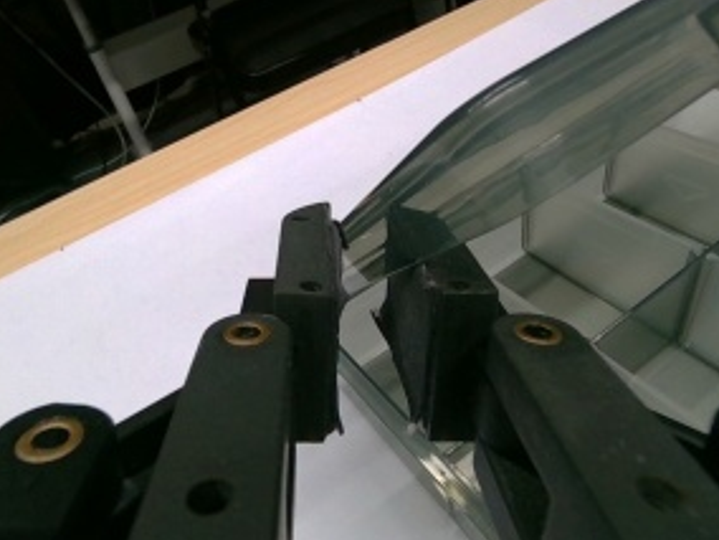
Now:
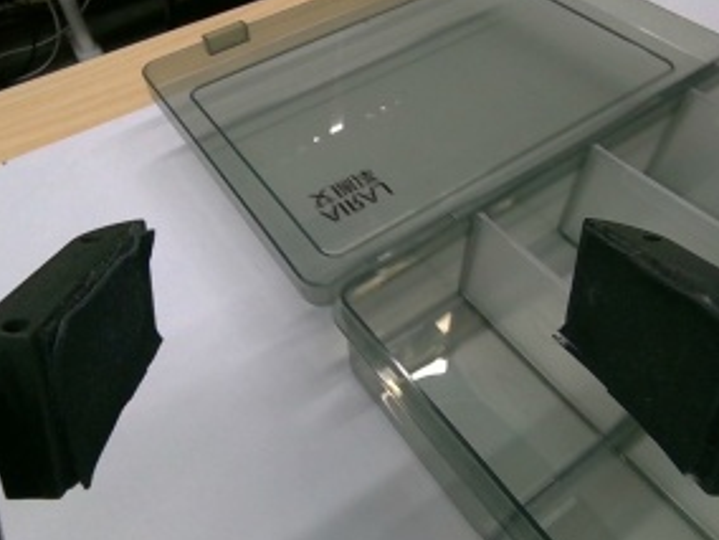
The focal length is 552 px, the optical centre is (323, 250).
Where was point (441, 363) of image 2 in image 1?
hidden
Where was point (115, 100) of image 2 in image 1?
[156, 192]
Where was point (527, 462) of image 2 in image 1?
hidden
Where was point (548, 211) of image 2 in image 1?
[514, 235]
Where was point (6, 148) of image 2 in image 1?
[69, 240]
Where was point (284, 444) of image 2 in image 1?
hidden
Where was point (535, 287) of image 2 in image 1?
hidden
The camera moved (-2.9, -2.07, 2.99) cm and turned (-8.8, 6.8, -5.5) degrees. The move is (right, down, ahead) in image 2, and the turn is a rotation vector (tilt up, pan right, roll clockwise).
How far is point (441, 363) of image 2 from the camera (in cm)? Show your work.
In image 1: hidden, so can't triangulate
Depth by eye ≈ 17.2 cm
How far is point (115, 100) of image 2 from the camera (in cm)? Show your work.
In image 1: (156, 192)
Lens distortion: small
Corrected for the turn = (156, 192) rotated by (8.8, -6.8, 5.5) degrees = (86, 79)
Disparity in x = 86 - 115 = -29 px
Pixels from centre = 86 - 323 = -237 px
Depth = (focal length · move right - pixels from centre · move ahead) / disparity = (552 · (-2.9) - (-237) · 2.99) / (-29) = (-1600.8 - (-708.63)) / (-29) = -892.17 / (-29) = 30.8 cm
